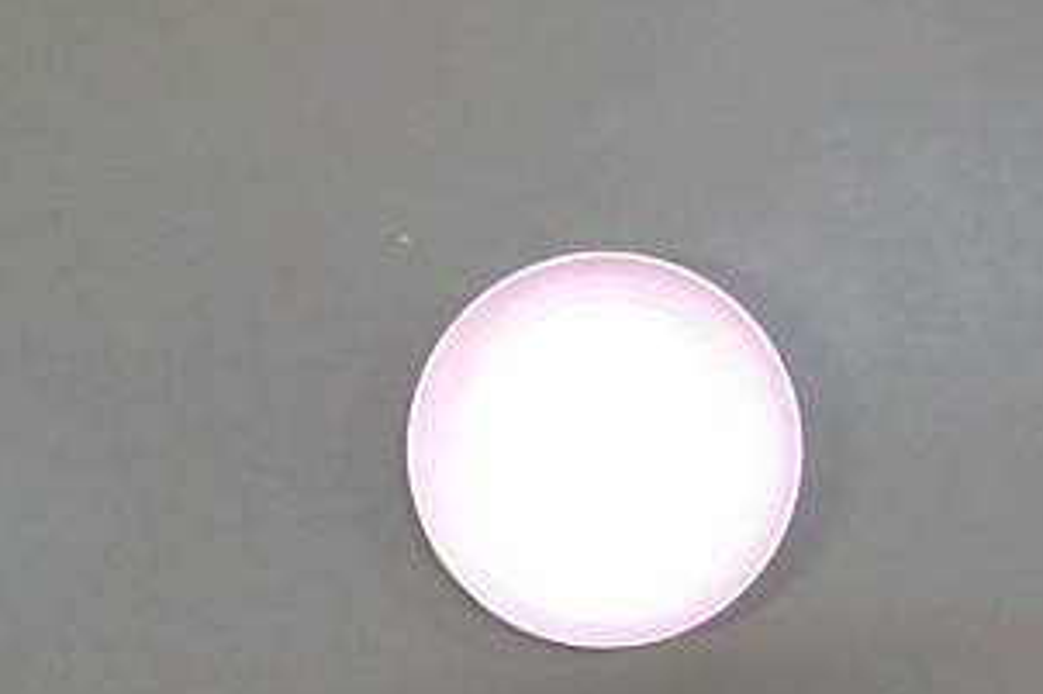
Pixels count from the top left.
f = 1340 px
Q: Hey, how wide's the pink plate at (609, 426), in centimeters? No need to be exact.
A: 20
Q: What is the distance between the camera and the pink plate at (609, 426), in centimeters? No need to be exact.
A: 68
